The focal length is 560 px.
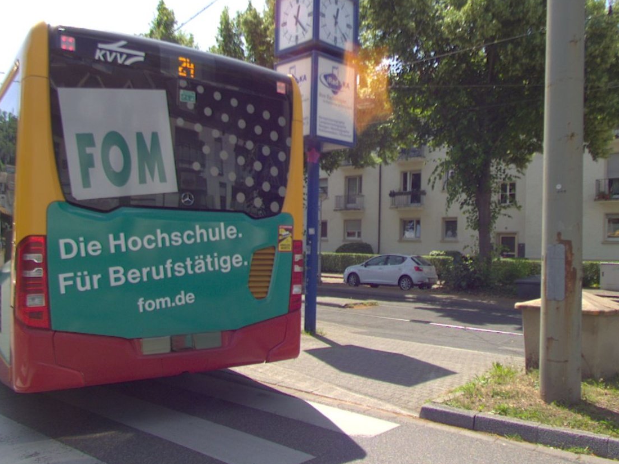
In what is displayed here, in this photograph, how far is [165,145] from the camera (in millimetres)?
4595

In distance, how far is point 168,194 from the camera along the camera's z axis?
4576 mm

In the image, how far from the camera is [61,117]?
4144 millimetres

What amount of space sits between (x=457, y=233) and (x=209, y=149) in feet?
96.0

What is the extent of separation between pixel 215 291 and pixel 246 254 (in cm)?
43

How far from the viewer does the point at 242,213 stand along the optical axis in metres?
4.98

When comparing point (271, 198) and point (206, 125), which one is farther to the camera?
point (271, 198)

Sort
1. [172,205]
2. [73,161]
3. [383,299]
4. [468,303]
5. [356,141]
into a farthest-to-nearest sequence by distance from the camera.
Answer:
1. [383,299]
2. [468,303]
3. [356,141]
4. [172,205]
5. [73,161]

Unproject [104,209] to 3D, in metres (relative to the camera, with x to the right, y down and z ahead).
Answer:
(-1.55, -0.16, 4.30)

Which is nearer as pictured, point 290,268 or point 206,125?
point 206,125

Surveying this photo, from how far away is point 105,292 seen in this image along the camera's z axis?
4.28m

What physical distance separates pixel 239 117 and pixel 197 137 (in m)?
0.49

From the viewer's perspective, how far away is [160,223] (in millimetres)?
4536

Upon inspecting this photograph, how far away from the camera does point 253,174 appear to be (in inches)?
198

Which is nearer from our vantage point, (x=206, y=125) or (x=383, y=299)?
(x=206, y=125)

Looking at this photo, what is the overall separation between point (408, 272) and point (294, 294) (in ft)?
53.5

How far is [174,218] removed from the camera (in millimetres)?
4599

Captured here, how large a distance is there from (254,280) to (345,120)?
4.64 meters

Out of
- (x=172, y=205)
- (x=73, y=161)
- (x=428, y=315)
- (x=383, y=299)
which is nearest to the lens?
(x=73, y=161)

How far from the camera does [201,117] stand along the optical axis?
4.70m

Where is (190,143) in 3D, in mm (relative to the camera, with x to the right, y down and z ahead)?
(-999, -712, 4727)

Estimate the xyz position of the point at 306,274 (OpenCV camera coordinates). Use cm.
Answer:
(-3, 40, 546)

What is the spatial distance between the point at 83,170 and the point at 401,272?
59.1 ft
